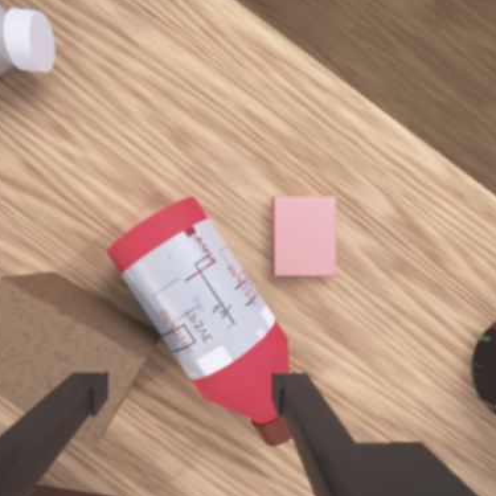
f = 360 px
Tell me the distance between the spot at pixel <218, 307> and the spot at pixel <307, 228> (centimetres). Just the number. 8.7
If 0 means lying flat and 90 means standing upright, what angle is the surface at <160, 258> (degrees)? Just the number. 6
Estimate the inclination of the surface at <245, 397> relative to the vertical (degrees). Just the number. 56
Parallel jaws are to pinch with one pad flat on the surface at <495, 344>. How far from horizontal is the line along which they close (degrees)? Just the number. 0
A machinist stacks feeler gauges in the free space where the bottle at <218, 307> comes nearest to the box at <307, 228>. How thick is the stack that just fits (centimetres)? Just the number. 2.0
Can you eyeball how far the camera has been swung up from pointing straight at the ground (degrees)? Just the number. 6
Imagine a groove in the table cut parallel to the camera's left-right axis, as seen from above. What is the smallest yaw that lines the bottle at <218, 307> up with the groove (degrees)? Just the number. 56
